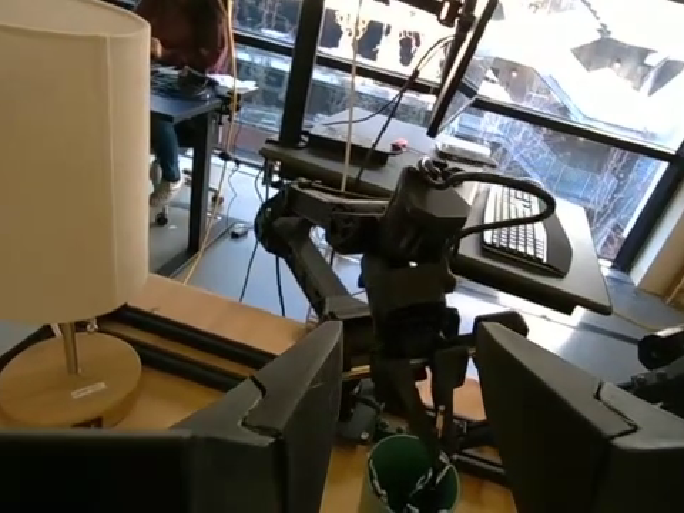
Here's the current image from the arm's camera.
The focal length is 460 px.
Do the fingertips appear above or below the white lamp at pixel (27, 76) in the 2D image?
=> below
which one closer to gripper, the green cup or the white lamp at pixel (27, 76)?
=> white lamp
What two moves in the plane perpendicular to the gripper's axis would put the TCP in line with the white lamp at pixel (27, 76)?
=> left 22.7 cm and up 6.7 cm
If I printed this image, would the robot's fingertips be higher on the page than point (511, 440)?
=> yes
